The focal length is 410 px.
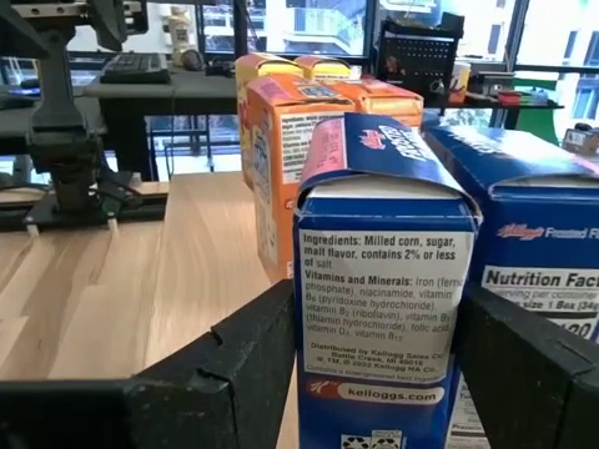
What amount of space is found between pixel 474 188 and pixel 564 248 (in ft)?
0.089

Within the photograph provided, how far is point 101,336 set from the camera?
1.453ft

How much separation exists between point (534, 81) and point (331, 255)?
4.136 meters

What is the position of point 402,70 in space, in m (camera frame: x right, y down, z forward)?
(0.572, -0.851, 2.187)

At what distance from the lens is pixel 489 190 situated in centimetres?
9.4

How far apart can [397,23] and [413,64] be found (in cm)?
22.9

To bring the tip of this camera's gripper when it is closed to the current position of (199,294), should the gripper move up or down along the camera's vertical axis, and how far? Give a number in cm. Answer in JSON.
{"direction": "down", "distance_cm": 2.6}

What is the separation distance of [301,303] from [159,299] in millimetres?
189

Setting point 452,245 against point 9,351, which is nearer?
point 452,245

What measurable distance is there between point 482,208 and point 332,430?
67 mm

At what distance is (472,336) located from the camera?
0.086 metres

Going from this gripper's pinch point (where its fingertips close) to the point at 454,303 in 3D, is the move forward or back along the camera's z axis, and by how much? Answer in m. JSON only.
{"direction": "back", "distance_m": 0.022}

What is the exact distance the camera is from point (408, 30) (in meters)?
2.107

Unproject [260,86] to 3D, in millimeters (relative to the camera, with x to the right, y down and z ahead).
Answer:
(-21, -77, 230)

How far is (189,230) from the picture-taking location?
13.43 inches

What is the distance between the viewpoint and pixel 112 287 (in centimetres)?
52.4

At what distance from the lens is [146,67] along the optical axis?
1085 mm

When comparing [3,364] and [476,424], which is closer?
[476,424]

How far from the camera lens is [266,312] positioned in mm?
85

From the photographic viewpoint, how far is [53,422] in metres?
0.039

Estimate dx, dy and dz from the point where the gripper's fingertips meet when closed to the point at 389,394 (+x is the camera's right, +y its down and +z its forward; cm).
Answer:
(0.0, 2.3, -1.2)

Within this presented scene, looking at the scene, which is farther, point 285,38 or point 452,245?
point 285,38

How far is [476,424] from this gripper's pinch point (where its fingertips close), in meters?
0.057

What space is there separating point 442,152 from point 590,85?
18.156 ft

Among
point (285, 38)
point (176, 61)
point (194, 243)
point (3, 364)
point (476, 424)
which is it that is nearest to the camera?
point (476, 424)

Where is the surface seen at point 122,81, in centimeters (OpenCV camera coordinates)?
(-43.2, -35.3, 104.4)

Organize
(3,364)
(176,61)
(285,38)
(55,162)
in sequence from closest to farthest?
1. (3,364)
2. (55,162)
3. (176,61)
4. (285,38)
